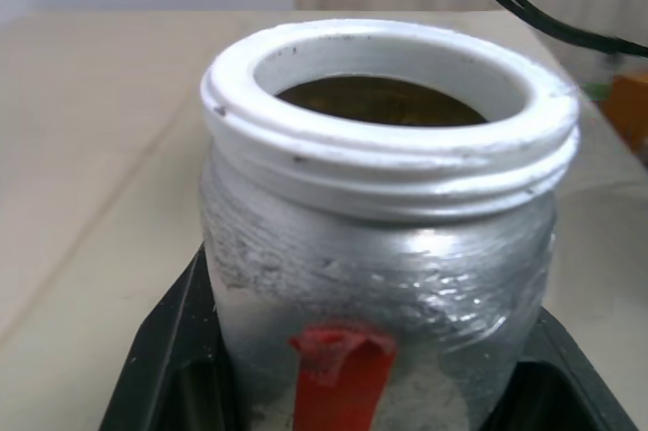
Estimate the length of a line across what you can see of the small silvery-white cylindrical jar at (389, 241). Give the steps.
True size ≈ 4.6 cm
Edges: (205, 241), (551, 241)
Apparent size = 551 - 205 = 346 px
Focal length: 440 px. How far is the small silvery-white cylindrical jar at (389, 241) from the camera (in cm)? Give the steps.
Depth = focal length * true size / apparent size = 440 * 4.6 / 346 = 5.8 cm
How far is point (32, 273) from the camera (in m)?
0.264
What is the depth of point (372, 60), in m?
0.067
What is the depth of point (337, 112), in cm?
7.1
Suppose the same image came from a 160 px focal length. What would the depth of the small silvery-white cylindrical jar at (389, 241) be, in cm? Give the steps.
Depth = focal length * true size / apparent size = 160 * 4.6 / 346 = 2.1 cm
